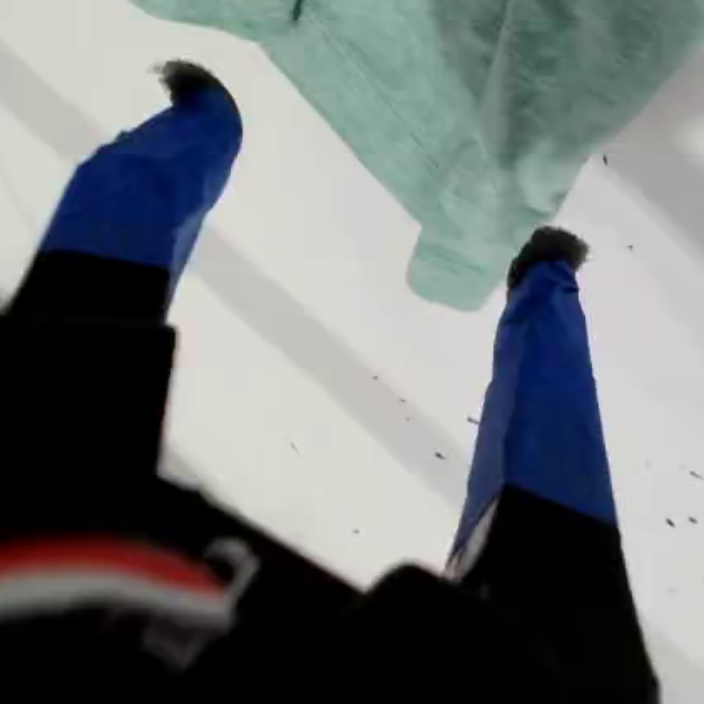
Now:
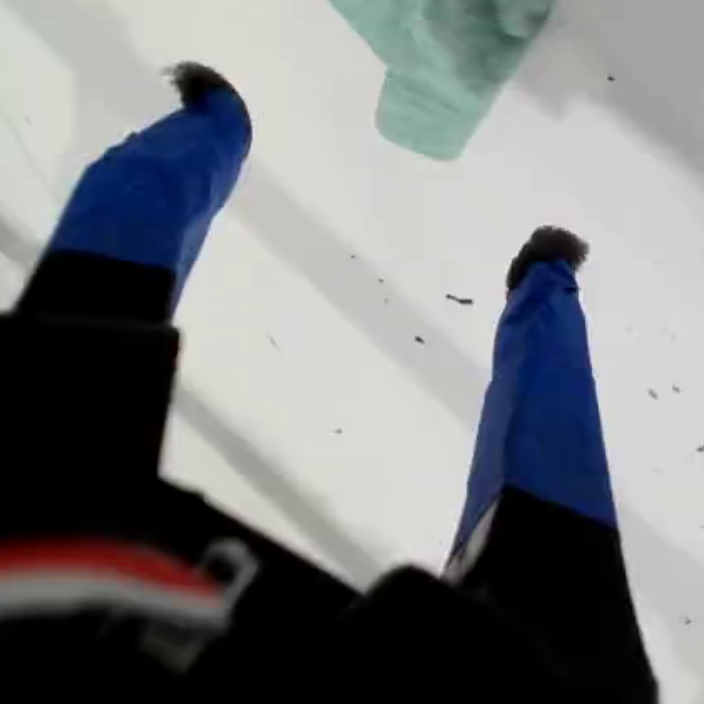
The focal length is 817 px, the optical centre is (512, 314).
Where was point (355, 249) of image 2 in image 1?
[380, 375]
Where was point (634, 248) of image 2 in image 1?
[653, 394]
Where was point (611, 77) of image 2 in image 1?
[631, 246]
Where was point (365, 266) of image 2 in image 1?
[390, 390]
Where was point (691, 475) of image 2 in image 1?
out of view
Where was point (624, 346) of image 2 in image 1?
[642, 479]
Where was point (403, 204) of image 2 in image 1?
[429, 340]
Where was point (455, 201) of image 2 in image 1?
[480, 341]
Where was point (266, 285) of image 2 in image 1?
[292, 399]
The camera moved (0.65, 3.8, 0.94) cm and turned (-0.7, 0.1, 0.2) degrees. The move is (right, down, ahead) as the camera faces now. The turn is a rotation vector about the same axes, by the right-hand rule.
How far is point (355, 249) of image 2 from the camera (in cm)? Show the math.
Match in image 1: (380, 375)
Lens distortion: small
Without the rotation = (380, 375) rotated by (0.7, -0.1, -0.2) degrees = (379, 365)
Shift in y = 365 - 249 = 116 px
Pixels from centre = 365 - 314 = 51 px
Depth = (focal length * move down - pixels from centre * move ahead) / shift = (817 * 3.8 - 51 * 0.94) / 116 = (3104.6 - 47.94) / 116 = 3056.66 / 116 = 26.4 cm
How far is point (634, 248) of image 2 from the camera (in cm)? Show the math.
Match in image 1: (653, 394)
Lens distortion: small
Without the rotation = (653, 394) rotated by (0.7, -0.1, -0.2) degrees = (652, 383)
Shift in y = 383 - 248 = 135 px
Pixels from centre = 383 - 314 = 69 px
Depth = (focal length * move down - pixels from centre * move ahead) / shift = (817 * 3.8 - 69 * 0.94) / 135 = (3104.6 - 64.86) / 135 = 3039.74 / 135 = 22.5 cm
